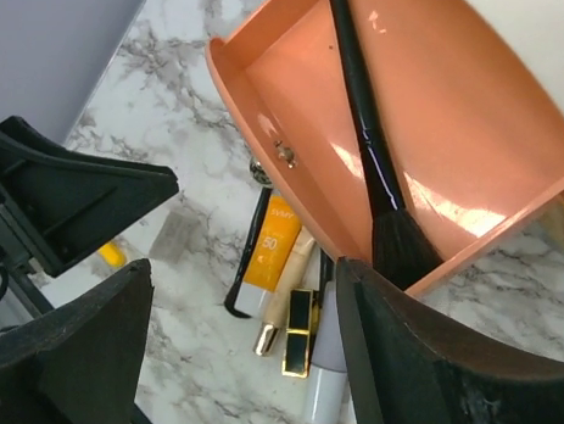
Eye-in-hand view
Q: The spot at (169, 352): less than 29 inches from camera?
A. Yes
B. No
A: A. Yes
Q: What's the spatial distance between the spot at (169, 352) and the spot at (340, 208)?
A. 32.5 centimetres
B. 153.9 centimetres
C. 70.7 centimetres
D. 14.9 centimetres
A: A. 32.5 centimetres
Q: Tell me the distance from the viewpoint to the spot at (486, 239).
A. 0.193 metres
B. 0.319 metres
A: A. 0.193 metres
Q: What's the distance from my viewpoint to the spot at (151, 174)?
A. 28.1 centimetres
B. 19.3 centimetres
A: A. 28.1 centimetres
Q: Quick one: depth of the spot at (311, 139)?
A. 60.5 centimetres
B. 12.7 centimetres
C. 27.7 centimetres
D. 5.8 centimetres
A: C. 27.7 centimetres
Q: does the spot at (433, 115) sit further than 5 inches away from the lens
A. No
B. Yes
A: B. Yes
